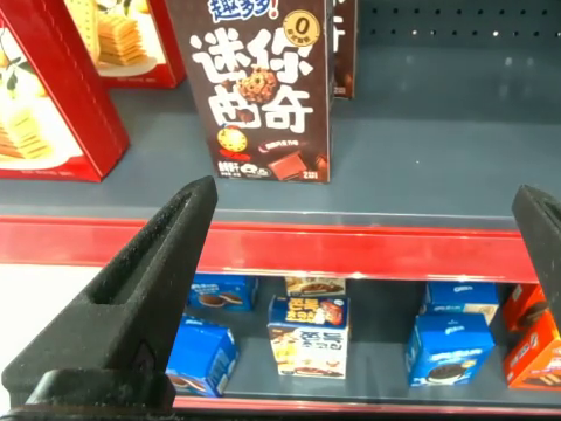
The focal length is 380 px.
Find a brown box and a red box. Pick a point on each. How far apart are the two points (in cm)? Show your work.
Brown box: pixel (255, 48), depth ~ 23.0 cm
Red box: pixel (42, 129), depth ~ 27.0 cm
Offset across the image ~ 16.7 cm
Depth offset = 27.0 - 23.0 = 4.0 cm
Total distance = sqrt(offset across the image**2 + depth offset**2) = sqrt(16.7**2 + 4.0**2) = 17.2 cm
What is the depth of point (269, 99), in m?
0.26
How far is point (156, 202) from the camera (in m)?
0.29
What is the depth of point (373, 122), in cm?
36.2
